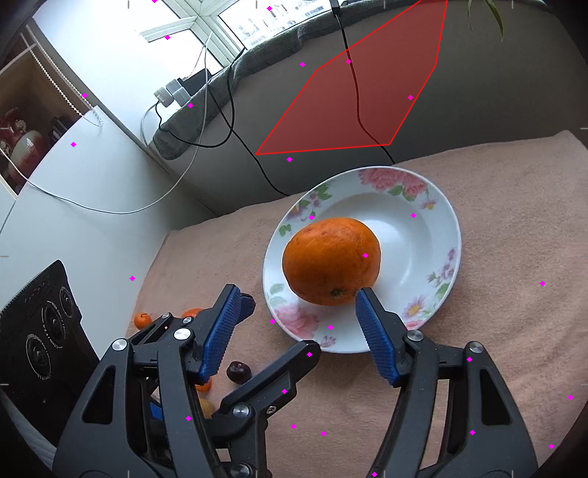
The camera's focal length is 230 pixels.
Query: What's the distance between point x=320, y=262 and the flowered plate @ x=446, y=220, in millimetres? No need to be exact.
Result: 105
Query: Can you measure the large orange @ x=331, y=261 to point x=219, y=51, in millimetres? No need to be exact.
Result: 1167
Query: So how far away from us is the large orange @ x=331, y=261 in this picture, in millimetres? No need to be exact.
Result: 145
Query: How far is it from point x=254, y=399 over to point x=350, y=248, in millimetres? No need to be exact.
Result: 107
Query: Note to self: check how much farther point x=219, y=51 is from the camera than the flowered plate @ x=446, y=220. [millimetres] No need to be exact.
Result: 642
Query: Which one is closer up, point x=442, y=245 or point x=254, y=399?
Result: point x=254, y=399
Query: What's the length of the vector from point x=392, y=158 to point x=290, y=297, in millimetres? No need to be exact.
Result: 325
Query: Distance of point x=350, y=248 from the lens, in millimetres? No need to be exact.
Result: 145
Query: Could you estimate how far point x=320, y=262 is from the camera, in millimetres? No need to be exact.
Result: 146
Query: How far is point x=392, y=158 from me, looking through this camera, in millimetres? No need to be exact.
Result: 378
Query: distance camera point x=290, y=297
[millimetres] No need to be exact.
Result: 198
